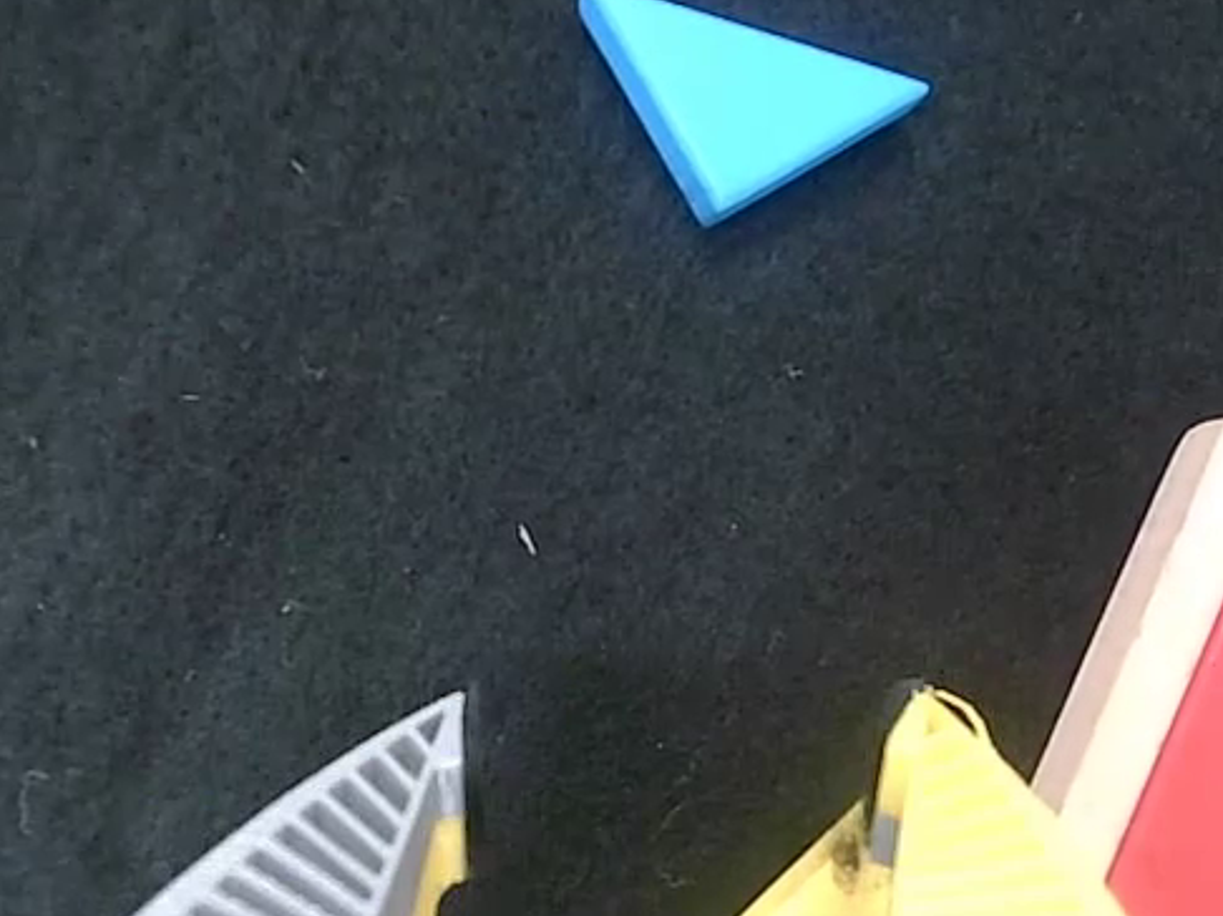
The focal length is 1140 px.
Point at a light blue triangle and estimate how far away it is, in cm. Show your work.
Location: (751, 114)
Endpoints: (697, 221), (758, 29)
Size in pixels = sqrt((758 - 697)**2 + (221 - 29)**2) = 201 px
Real size ~ 2.5 cm
Distance from the camera = focal length * real size / size in pixels = 1140 * 2.5 / 201 = 14.2 cm
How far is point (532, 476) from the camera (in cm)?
14.9
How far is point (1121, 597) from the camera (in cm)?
15.7
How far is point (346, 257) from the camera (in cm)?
14.7
